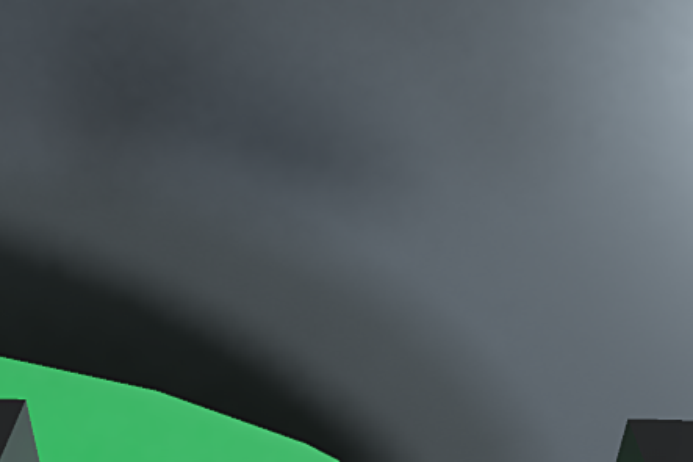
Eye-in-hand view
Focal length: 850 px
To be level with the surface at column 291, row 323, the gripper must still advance 3.4 cm.
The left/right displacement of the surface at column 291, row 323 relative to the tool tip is 0.5 cm to the left.
